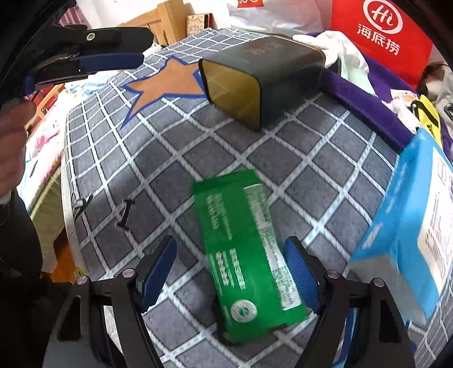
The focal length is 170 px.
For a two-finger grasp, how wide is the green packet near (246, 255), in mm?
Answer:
49
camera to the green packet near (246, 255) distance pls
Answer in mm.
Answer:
111
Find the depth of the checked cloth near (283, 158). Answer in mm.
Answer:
143
